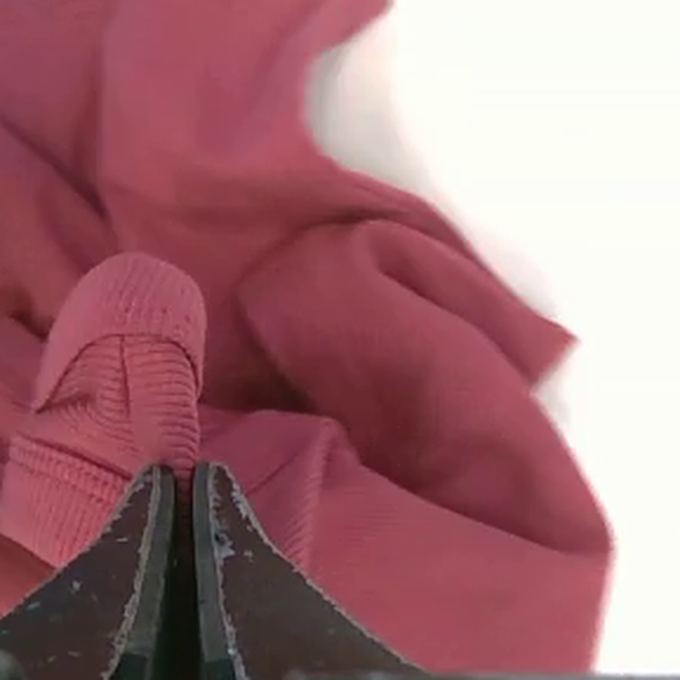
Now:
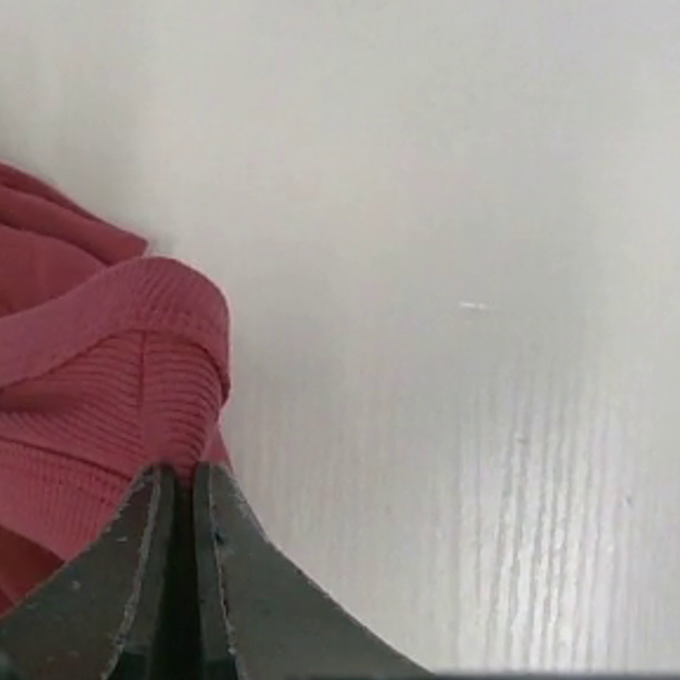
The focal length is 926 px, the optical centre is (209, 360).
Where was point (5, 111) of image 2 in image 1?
[424, 132]
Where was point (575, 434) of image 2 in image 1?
out of view
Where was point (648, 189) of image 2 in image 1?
out of view
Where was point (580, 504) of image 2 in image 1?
out of view
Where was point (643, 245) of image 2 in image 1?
out of view
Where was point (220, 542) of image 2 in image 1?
on the gripper
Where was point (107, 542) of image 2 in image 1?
on the gripper
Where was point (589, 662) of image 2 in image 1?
out of view
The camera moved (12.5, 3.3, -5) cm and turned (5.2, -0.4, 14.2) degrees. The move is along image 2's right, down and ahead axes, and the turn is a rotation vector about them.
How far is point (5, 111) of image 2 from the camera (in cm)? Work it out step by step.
Same point in image 1: (424, 132)
Lens distortion: small
With the camera's turn undone = (424, 132) rotated by (-5.2, 0.4, -14.2) degrees = (375, 173)
Parallax in x = 375 − 5 = 370 px
Pixels from centre = 375 − 209 = 166 px
Depth = (focal length × move right − pixels from centre × move ahead) / parallax = (926 × 12.5 − 166 × (-5)) / 370 = (11575 − (-830)) / 370 = 12405 / 370 = 33.5 cm
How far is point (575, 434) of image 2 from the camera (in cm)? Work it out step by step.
Same point in image 1: out of view, so can't triangulate
Depth ≈ 30.1 cm
